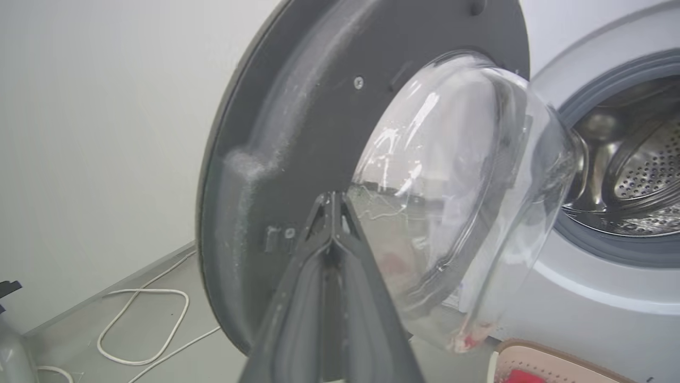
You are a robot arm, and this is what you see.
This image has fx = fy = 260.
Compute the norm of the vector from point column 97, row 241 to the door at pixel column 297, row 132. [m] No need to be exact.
0.83
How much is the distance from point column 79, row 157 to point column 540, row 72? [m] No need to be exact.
0.97
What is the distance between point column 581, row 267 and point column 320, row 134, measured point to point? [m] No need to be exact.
0.60
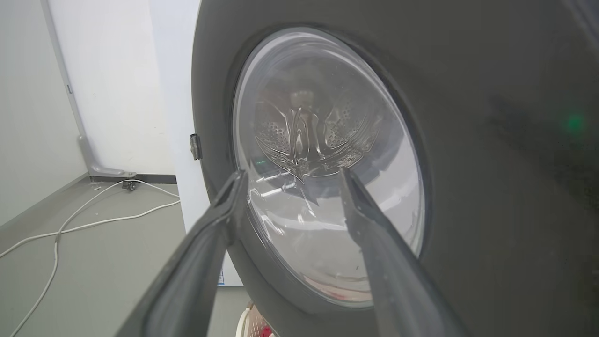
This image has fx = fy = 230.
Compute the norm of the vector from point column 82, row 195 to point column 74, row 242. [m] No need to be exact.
0.34
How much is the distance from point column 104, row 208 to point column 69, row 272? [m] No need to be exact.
0.35
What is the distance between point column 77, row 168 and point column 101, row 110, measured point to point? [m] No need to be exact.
0.30
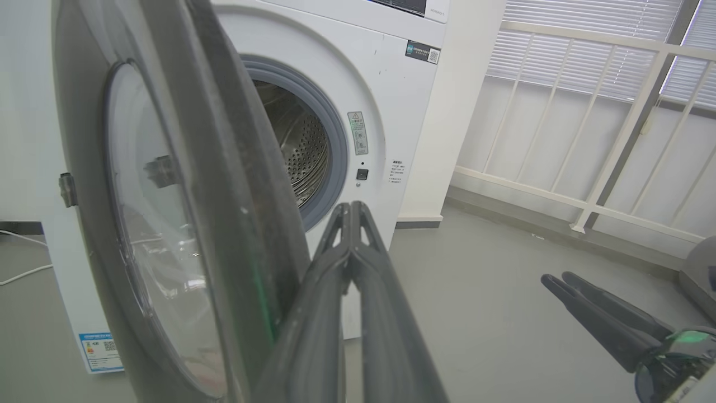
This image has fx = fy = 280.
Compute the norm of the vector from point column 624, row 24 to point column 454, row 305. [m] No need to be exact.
1.48
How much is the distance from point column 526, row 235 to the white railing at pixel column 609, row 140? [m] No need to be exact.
0.63
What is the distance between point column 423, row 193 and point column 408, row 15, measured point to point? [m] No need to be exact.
1.00
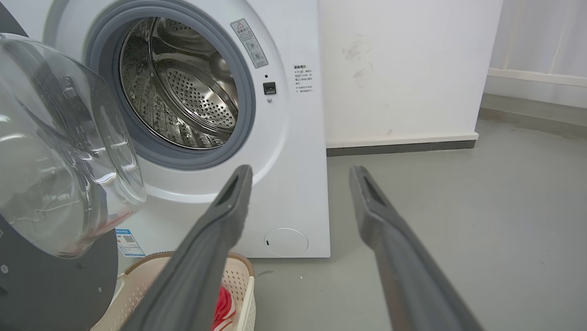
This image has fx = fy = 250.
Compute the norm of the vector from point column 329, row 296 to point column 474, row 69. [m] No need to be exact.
0.99
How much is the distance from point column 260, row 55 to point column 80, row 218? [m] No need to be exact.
0.36
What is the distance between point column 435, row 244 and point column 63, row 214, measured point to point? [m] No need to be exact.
0.81
